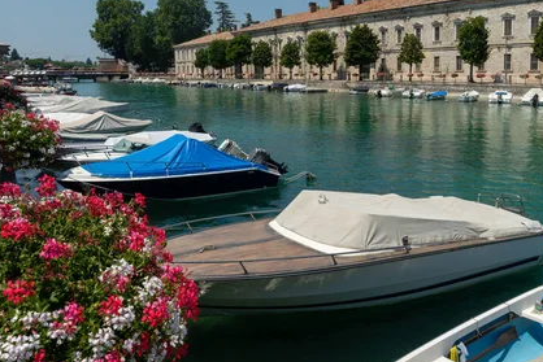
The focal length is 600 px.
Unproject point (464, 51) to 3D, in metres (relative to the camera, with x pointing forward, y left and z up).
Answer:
(65.83, -21.57, 14.53)

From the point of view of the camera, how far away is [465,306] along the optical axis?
32.7ft

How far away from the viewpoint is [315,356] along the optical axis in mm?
8507

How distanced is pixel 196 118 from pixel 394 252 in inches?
1500

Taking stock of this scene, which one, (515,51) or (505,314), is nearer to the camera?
(505,314)

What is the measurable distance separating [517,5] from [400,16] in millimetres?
18290

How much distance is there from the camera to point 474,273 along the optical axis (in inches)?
404

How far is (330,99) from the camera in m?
67.3

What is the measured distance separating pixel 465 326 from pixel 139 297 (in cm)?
411

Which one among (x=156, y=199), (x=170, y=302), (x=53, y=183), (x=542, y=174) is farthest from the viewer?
(x=542, y=174)

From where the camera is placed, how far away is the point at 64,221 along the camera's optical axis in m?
5.30

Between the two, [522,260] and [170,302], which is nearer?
[170,302]

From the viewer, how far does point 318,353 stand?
8.57m

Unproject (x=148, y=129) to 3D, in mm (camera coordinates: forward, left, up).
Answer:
(36015, 7271, 3093)

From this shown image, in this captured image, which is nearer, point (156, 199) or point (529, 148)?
point (156, 199)

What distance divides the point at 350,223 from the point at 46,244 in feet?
19.4

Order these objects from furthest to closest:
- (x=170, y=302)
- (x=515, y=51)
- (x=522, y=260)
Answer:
(x=515, y=51) > (x=522, y=260) > (x=170, y=302)

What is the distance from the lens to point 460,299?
10240mm

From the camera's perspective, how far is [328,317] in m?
9.44

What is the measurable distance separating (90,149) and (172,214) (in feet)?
20.3

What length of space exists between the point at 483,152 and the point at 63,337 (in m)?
25.3

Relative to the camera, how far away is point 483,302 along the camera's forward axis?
33.2ft

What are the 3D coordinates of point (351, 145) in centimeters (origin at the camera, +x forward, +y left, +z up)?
(2992, -402, 176)
